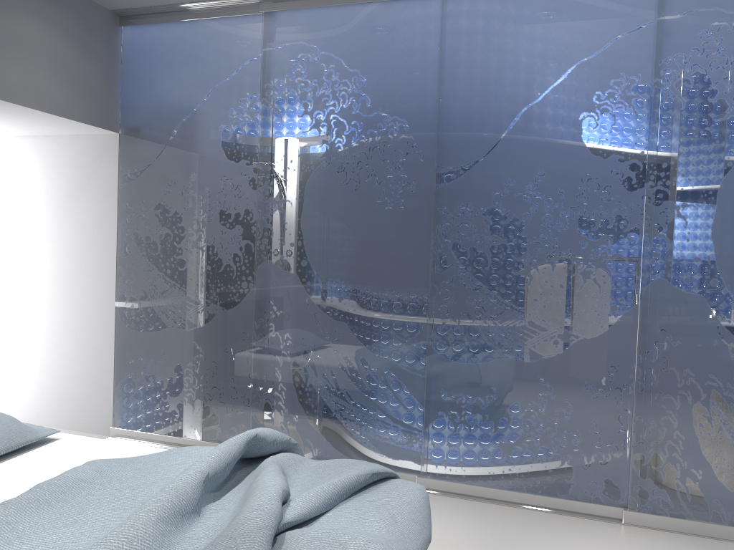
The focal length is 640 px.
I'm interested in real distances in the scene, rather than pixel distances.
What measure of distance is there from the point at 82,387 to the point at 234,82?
2.27 meters

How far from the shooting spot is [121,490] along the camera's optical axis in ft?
7.11

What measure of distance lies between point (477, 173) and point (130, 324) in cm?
241

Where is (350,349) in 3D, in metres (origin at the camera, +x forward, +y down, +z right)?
(3.62, 0.42, -0.10)

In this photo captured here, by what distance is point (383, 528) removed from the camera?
194 centimetres

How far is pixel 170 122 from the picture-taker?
3.98m

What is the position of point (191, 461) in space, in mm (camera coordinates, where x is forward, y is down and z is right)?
(2476, 727, -685)

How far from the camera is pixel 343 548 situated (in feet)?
5.63

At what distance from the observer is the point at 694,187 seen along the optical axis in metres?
3.00

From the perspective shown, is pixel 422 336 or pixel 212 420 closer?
pixel 422 336

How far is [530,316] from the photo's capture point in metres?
3.27

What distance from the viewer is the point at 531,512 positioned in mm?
3236

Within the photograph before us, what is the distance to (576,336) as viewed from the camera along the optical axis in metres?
3.20

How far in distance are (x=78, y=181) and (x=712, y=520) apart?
418 cm

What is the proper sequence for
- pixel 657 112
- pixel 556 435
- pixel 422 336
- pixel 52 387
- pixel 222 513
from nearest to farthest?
pixel 222 513, pixel 657 112, pixel 556 435, pixel 422 336, pixel 52 387

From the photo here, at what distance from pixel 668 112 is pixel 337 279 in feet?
6.20

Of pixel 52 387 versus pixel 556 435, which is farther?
pixel 52 387

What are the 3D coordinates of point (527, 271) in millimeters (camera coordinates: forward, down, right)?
(3273, -20, 825)

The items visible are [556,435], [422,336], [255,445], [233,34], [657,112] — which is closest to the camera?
[255,445]

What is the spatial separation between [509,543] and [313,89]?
259cm

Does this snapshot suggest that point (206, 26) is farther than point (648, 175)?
Yes

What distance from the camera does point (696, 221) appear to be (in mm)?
2997

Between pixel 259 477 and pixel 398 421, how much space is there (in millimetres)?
1541
